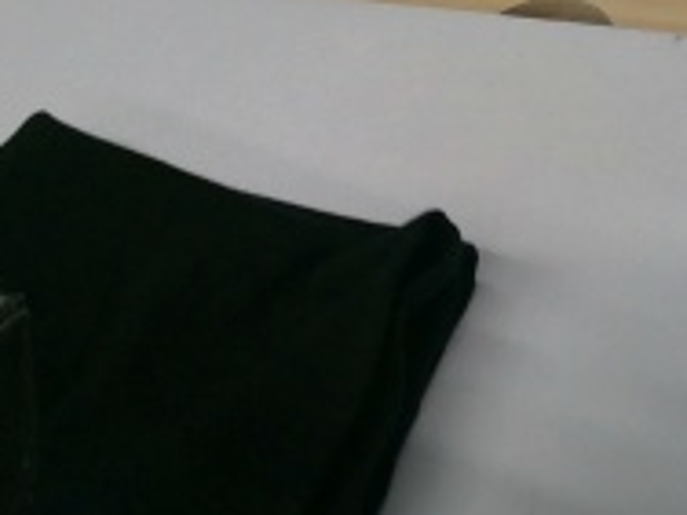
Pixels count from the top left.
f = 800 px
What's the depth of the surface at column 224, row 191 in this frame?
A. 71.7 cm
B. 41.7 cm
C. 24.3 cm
C

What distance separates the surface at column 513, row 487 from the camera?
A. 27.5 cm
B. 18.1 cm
B

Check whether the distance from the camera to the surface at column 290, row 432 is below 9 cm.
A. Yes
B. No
B

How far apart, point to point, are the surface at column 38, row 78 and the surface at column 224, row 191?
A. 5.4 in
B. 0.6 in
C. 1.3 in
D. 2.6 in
A

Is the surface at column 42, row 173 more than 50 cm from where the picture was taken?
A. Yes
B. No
B

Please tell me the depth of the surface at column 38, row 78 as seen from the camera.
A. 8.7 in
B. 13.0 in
B

